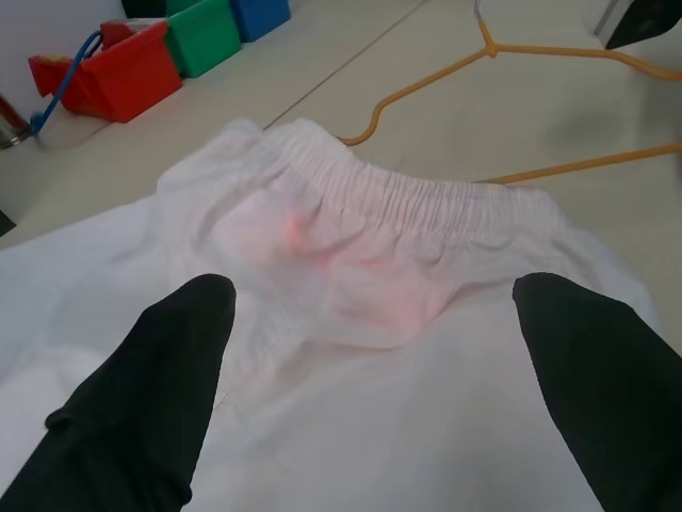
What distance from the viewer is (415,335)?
0.593 ft

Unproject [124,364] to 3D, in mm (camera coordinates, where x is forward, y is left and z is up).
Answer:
(64, 33, -16)

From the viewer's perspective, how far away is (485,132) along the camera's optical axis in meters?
0.305

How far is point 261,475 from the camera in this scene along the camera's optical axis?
14.6 centimetres

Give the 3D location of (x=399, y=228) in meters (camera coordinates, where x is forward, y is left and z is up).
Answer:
(0.224, -0.032, 0.016)

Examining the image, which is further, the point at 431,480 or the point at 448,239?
the point at 448,239

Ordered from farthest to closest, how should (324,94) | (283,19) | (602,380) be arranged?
(283,19) > (324,94) > (602,380)

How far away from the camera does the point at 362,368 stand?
0.171 metres

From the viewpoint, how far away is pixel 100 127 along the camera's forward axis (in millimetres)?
519

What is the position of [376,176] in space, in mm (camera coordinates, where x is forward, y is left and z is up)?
(237, -21, 47)

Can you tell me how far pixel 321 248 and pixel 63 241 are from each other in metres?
0.200

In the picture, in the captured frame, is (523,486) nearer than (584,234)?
Yes

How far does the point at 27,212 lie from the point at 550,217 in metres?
0.433

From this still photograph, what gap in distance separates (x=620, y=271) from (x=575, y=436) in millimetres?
135

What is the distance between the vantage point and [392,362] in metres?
0.172

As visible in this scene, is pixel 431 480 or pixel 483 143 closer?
pixel 431 480

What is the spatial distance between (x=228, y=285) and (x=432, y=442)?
9.4cm

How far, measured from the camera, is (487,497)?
0.130m

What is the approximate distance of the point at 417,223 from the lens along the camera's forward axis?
22.6cm

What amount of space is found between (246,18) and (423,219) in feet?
1.803

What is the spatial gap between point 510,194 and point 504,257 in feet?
0.146

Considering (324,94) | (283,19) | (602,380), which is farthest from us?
(283,19)

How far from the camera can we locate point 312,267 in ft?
0.709
